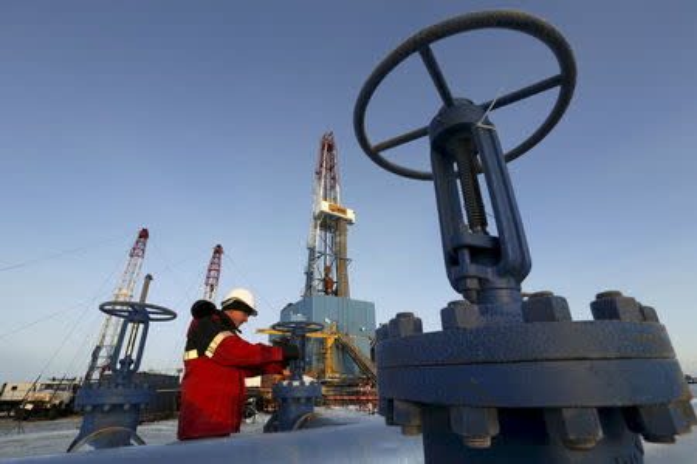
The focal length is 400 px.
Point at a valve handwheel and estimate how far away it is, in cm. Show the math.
Pixel: (445, 92)
Opposite edges: (353, 118), (569, 47)
Size in the image = sqrt((569 - 353)^2 + (118 - 47)^2) = 227 px
Actual size ≈ 38.3 cm
Distance from the camera = focal length * actual size / size in the image = 400 * 38.3 / 227 = 67.5 cm
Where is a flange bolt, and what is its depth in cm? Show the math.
Pixel: (617, 308)
Opposite edges: (590, 303), (643, 313)
Size in the image = sqrt((643 - 590)^2 + (313 - 303)^2) = 54 px
Actual size ≈ 6.0 cm
Distance from the camera = focal length * actual size / size in the image = 400 * 6.0 / 54 = 44.4 cm
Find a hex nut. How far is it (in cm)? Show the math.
Pixel: (573, 427)
Opposite edges: (545, 418), (601, 435)
Size in the image = sqrt((601 - 545)^2 + (435 - 418)^2) = 59 px
Actual size ≈ 5.6 cm
Distance from the camera = focal length * actual size / size in the image = 400 * 5.6 / 59 = 38.0 cm
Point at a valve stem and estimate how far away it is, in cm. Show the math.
Pixel: (468, 183)
Opposite edges: (457, 138), (480, 234)
Size in the image = sqrt((480 - 457)^2 + (234 - 138)^2) = 99 px
Actual size ≈ 17.5 cm
Distance from the camera = focal length * actual size / size in the image = 400 * 17.5 / 99 = 70.7 cm
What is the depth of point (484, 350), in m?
0.429
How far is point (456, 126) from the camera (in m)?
0.680
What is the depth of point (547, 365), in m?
0.403
